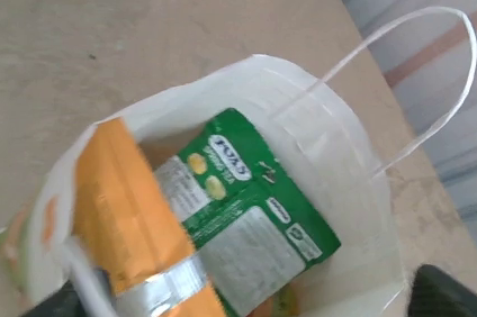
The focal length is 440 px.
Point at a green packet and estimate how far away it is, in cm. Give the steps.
Location: (258, 234)
Opposite edges: (188, 145), (286, 282)
Size in pixels = sqrt((286 - 188)**2 + (282 - 145)**2) = 168 px
Physical size ~ 12.4 cm
Depth = focal length * physical size / size in pixels = 440 * 12.4 / 168 = 32.5 cm
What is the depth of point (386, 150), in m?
0.731
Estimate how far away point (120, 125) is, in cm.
20.5
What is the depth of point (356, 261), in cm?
30.8
